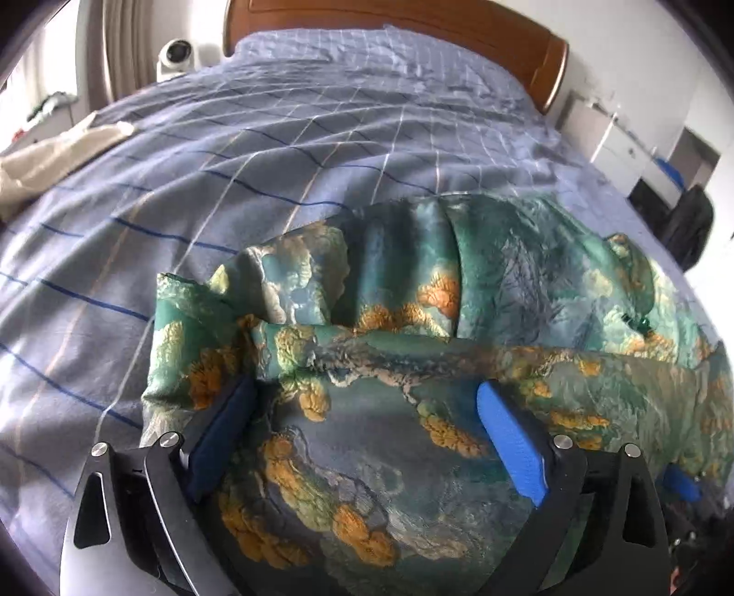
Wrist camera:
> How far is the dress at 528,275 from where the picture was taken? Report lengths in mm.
120 mm.
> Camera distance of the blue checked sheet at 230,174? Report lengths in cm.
15.6 cm.
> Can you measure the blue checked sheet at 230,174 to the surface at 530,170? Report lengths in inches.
15.4 in.
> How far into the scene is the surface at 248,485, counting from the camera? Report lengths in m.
0.070 m.
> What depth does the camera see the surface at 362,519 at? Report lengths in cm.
6.6 cm.
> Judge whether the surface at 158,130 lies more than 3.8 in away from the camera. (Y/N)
Y.
